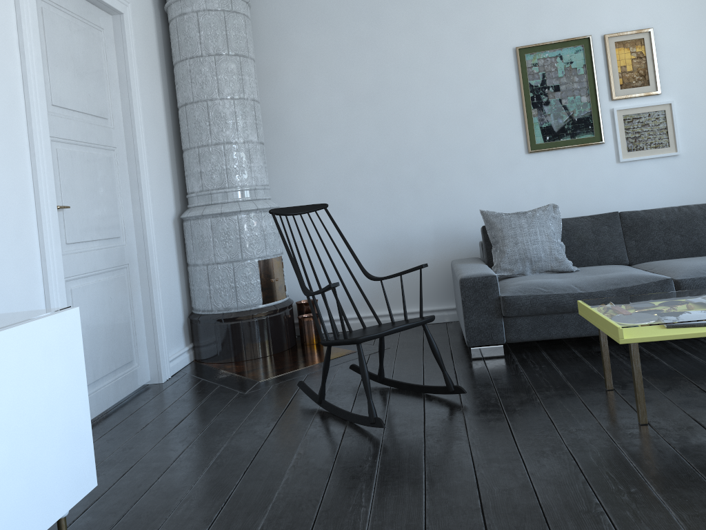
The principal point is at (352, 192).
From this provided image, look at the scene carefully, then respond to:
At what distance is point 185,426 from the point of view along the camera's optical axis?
2.94m

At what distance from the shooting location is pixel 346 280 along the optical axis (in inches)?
188

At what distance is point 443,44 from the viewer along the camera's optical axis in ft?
15.4

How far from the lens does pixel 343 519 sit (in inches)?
74.3

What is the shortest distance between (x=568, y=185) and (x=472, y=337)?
1679mm

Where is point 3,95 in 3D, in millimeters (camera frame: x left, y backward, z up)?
(1539, -2670, 426)

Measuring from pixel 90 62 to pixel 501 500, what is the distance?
3.11 meters

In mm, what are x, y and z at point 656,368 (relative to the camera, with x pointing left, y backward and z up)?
(-1498, -3002, -867)

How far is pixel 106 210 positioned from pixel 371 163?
2026 millimetres

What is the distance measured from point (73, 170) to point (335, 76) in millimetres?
2208

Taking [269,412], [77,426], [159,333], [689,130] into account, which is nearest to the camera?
[77,426]

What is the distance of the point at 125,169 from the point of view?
3.82 meters

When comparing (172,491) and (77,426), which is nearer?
(77,426)

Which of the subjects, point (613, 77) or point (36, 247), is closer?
point (36, 247)

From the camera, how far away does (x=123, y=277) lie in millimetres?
3638

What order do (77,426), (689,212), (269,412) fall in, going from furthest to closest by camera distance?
1. (689,212)
2. (269,412)
3. (77,426)

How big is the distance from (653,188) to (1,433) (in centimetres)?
435

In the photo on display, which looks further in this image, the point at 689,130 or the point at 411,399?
the point at 689,130

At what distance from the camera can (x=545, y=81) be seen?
4611mm

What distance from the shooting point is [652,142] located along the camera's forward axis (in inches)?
178

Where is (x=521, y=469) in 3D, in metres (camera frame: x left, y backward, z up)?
(-0.58, -2.09, -0.95)

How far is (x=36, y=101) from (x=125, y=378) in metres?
1.66

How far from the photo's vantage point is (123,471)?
8.10ft
